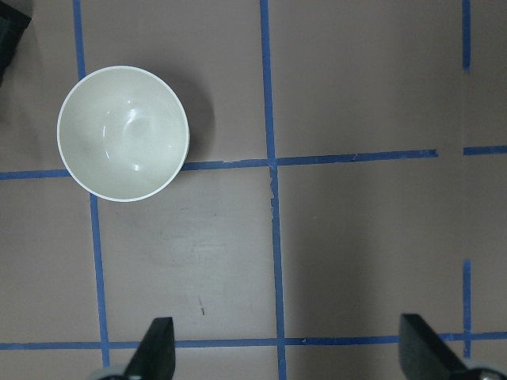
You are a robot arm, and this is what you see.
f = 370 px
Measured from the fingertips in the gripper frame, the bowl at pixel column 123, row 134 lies 18.2 centimeters to the left, 9.7 centimeters up and 32.4 centimeters forward.
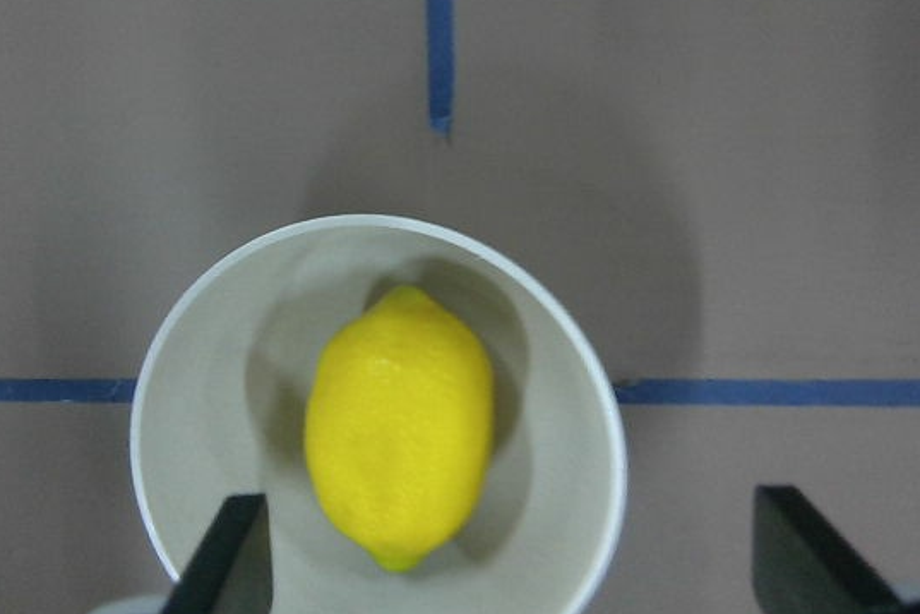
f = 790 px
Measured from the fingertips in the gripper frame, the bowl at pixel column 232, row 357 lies 8.8 centimeters to the left, 0.0 centimeters up and 11.8 centimeters forward.
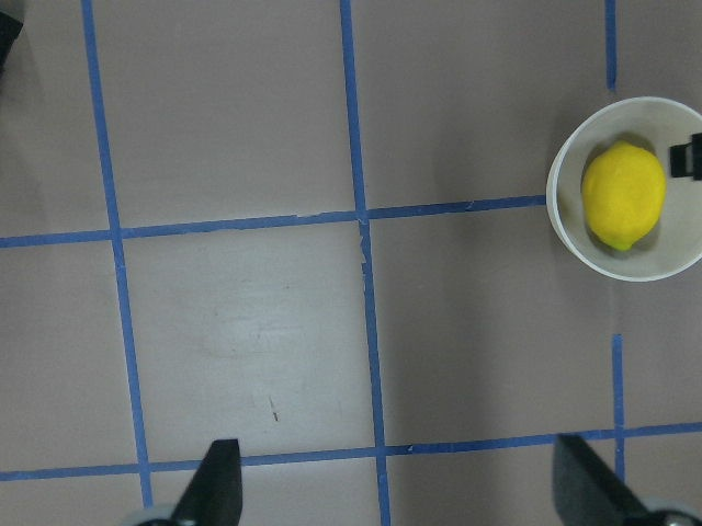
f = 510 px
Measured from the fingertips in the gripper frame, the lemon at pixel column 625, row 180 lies 21.7 centimeters to the right, 10.0 centimeters up and 27.8 centimeters forward.
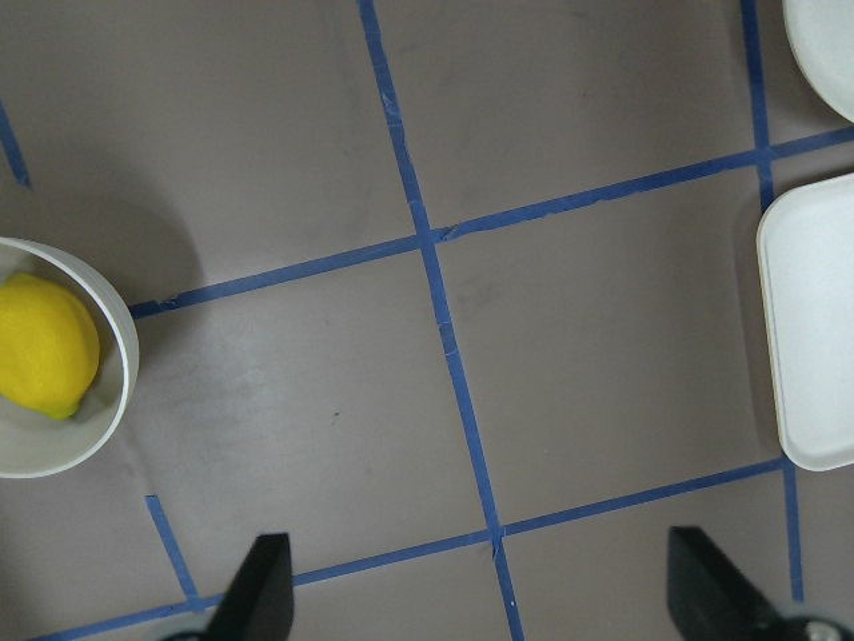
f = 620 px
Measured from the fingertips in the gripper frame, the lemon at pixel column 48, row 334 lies 24.4 centimeters to the left, 3.0 centimeters up and 21.8 centimeters forward.
